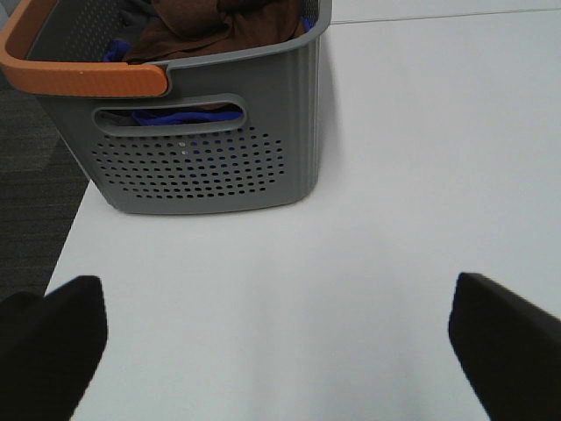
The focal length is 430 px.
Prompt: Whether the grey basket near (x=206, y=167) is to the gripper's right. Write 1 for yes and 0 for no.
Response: 0

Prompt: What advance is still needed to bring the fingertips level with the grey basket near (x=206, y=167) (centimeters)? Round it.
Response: 27

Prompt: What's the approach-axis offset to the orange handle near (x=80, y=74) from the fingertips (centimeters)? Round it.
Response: 21

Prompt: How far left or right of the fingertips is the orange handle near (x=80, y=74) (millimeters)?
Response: left by 135

